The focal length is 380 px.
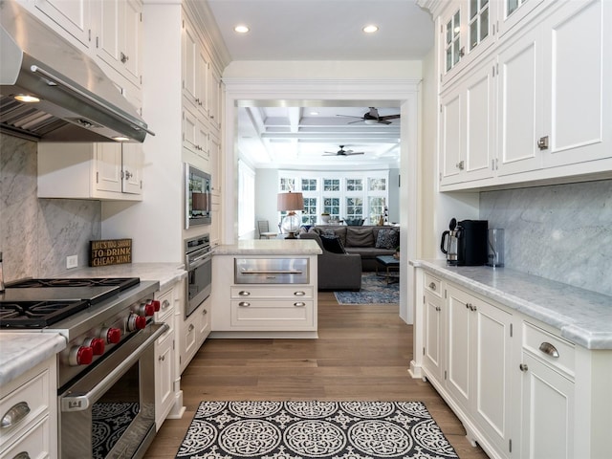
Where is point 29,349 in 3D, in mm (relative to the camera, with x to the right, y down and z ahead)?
(-746, 323, 1030)

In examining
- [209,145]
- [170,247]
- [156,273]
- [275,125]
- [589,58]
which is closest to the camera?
[589,58]

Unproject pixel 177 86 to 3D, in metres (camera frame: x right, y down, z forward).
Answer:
(-0.90, -1.00, 2.66)

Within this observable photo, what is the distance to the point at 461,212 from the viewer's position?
288 cm

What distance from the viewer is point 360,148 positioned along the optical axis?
1005 centimetres

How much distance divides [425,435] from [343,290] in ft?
12.8

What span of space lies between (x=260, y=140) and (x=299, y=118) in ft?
5.43

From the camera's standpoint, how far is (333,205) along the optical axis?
12258mm

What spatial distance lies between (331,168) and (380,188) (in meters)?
1.66

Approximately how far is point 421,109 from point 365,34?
1068mm

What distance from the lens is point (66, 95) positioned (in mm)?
1350

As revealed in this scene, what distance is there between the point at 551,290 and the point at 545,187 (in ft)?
2.27

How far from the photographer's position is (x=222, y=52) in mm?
3771

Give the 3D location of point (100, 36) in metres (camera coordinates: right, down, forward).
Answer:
(-1.10, -1.03, 2.05)

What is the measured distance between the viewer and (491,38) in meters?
2.12

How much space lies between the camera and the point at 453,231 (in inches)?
104

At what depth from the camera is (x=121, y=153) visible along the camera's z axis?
92.0 inches

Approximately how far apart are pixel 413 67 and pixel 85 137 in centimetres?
341

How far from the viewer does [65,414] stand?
3.89ft

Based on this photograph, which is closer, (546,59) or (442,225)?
(546,59)

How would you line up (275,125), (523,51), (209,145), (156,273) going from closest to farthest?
(523,51) → (156,273) → (209,145) → (275,125)

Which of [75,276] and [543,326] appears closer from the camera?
[543,326]

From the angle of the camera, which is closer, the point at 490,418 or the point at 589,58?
the point at 589,58
